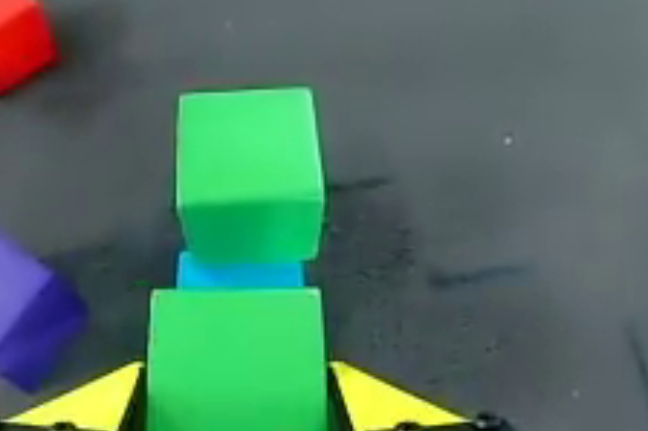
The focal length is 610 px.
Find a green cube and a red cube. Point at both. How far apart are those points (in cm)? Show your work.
Green cube: pixel (250, 163), depth ≈ 12.6 cm
Red cube: pixel (4, 33), depth ≈ 20.5 cm
Offset across the image ≈ 10.0 cm
Depth offset = 20.5 - 12.6 = 7.9 cm
Total distance = √(offset across the image² + depth offset²) = √(10.0² + 7.9²) = 12.7 cm
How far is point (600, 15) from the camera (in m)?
0.237
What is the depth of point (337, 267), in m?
0.175
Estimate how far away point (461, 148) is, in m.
0.198
